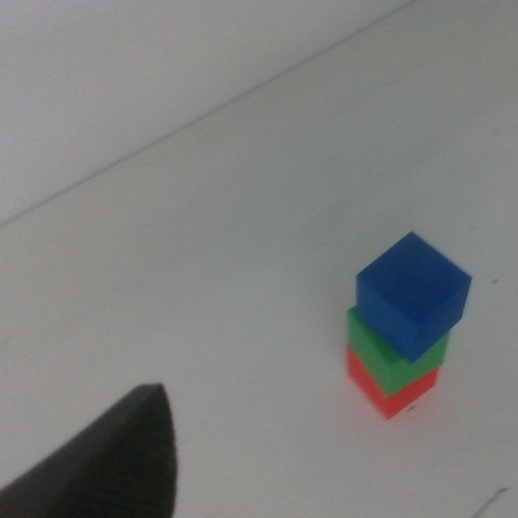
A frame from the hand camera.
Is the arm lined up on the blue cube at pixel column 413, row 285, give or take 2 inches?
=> no
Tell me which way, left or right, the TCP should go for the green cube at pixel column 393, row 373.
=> right
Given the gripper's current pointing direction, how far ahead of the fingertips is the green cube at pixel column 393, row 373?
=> 26.4 centimetres
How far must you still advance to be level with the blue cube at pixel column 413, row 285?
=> 25.0 centimetres
